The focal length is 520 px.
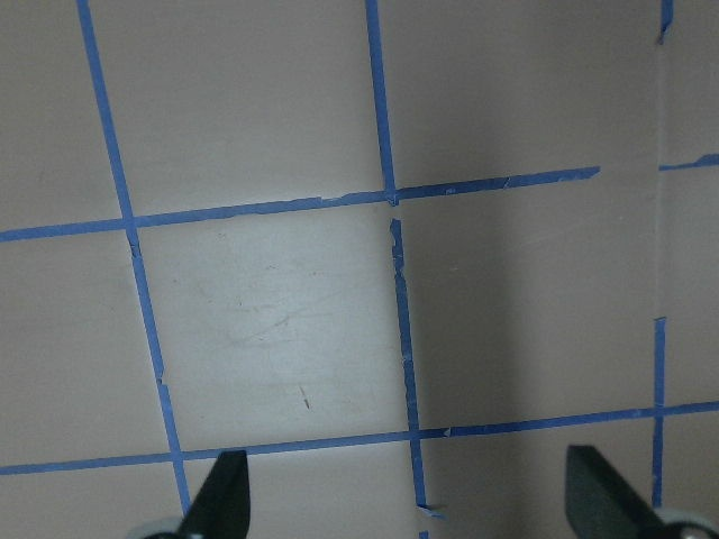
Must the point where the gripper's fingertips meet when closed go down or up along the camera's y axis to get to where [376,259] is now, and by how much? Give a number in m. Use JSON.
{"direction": "up", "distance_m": 0.068}

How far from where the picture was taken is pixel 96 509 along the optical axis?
0.544 meters

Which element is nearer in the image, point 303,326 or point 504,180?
point 504,180

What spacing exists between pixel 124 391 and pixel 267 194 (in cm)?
24.4

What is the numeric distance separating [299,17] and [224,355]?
31.2 cm

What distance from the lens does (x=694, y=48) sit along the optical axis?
1.442 feet

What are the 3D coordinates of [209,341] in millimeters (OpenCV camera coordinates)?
(-147, 68, 501)

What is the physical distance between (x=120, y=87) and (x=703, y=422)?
63.4 centimetres

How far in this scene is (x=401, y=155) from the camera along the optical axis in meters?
0.461

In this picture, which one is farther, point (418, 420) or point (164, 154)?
point (418, 420)

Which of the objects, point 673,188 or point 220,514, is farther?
point 673,188

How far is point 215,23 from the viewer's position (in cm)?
43.7

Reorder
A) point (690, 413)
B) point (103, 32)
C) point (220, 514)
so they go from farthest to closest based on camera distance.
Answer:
point (690, 413), point (103, 32), point (220, 514)

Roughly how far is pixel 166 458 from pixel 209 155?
0.308 meters

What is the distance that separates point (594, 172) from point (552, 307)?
0.128 meters

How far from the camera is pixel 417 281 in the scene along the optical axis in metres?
0.486

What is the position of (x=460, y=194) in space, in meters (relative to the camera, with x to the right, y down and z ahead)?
(0.087, -0.069, 0.468)

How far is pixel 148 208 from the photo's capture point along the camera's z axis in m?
0.473

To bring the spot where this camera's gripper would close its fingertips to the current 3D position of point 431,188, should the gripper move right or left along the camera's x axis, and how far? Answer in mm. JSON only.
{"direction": "right", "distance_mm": 50}

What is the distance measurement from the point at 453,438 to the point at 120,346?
0.338m

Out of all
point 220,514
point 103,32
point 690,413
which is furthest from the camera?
point 690,413

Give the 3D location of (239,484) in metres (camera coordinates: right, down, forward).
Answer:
(-0.032, 0.056, 0.136)

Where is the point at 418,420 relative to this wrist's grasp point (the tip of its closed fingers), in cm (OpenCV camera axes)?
(4.3, 9.1, 35.7)

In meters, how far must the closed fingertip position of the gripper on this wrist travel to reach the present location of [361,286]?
0.330

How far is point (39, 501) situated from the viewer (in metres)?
0.542

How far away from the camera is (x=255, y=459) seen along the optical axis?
52.9 centimetres

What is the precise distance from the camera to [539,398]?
1.677ft
